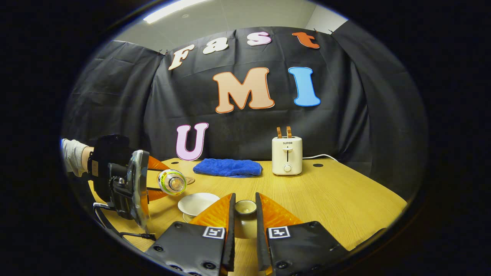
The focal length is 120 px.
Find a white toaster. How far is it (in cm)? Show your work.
Pixel: (287, 155)
Edge pixels: (271, 155), (302, 155)
Span in the image = 302 - 271 = 31 px
Physical span ≈ 12.7 cm
Distance = focal length · physical span / span in the image = 120 · 12.7 / 31 = 49.2 cm
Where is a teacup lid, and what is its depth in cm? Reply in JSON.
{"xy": [245, 207], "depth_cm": 11.7}
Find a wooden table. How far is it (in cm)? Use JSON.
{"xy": [337, 195], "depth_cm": 23.9}
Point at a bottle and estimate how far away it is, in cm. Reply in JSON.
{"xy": [172, 182], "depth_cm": 21.5}
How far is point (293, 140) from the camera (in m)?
0.454
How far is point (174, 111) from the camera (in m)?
0.945
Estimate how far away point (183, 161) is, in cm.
85.3
